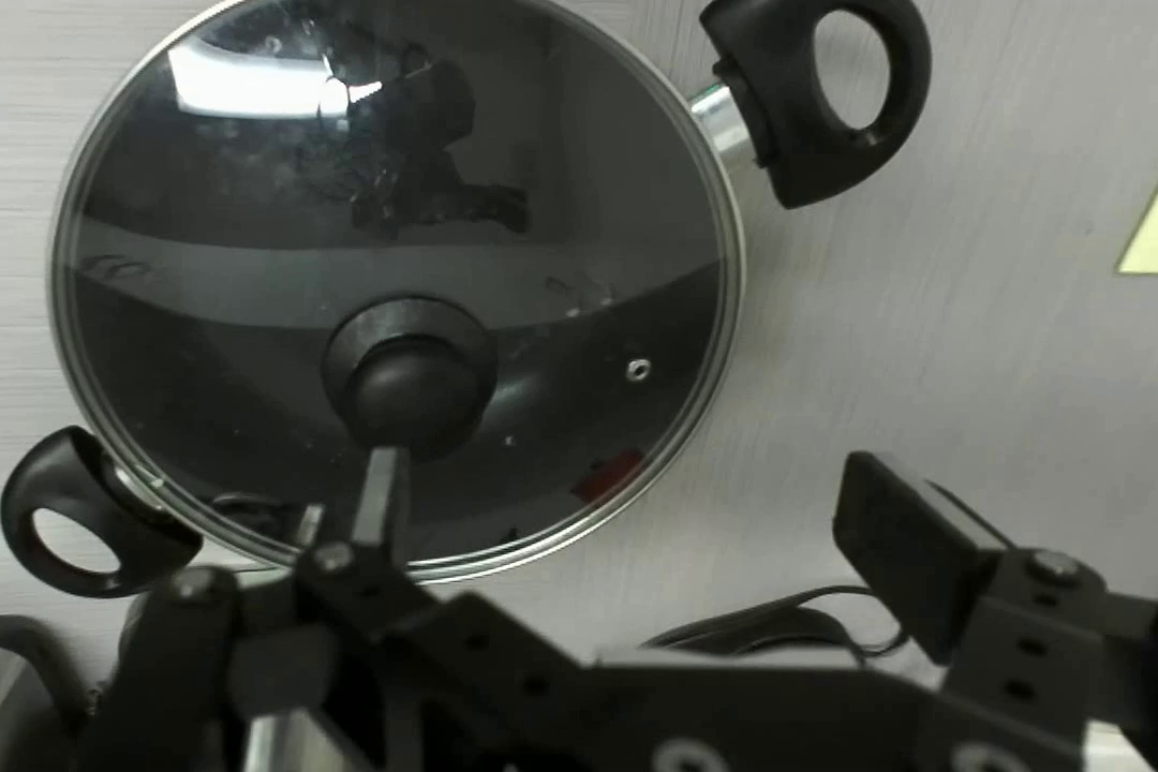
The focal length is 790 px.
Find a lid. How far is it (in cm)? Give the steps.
Location: (398, 267)
Endpoints: (49, 280), (740, 296)
Span in pixels = sqrt((740 - 49)**2 + (296 - 280)**2) = 691 px
Physical span ~ 23.4 cm
Distance from the camera = focal length * physical span / span in pixels = 790 * 23.4 / 691 = 26.8 cm
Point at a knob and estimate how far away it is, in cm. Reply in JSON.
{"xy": [412, 392], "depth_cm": 23.8}
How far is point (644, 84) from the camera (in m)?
0.243
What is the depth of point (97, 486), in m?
0.307
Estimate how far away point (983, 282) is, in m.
0.402
